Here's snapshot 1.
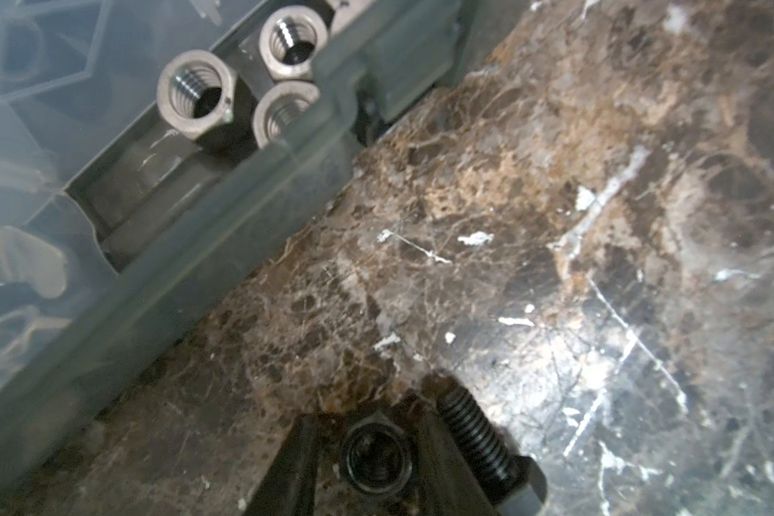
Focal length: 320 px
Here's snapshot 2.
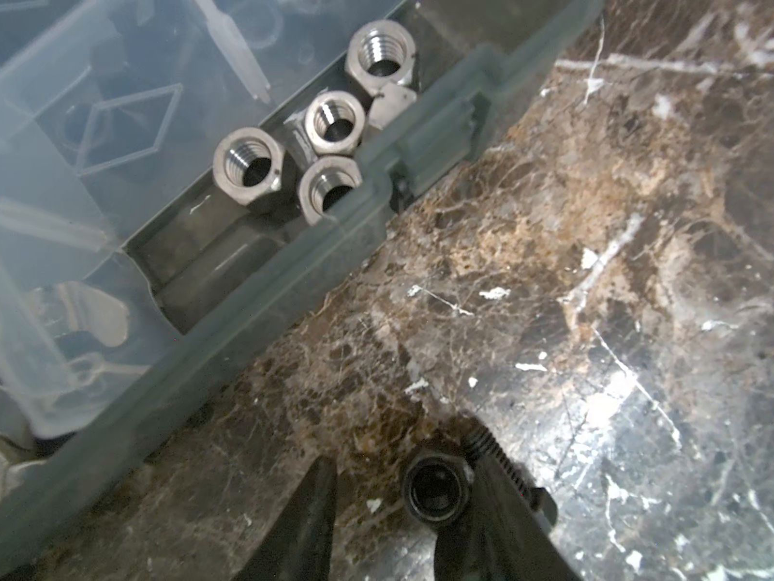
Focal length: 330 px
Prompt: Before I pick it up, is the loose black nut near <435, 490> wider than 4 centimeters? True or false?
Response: False

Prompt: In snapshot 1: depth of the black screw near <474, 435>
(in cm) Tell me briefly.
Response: About 8.6 centimeters.

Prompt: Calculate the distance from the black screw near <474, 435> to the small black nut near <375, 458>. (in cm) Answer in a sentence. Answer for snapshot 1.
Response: It's about 3.2 centimeters.

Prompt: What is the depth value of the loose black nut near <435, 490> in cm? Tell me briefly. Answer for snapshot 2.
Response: 10.3 centimeters or so.

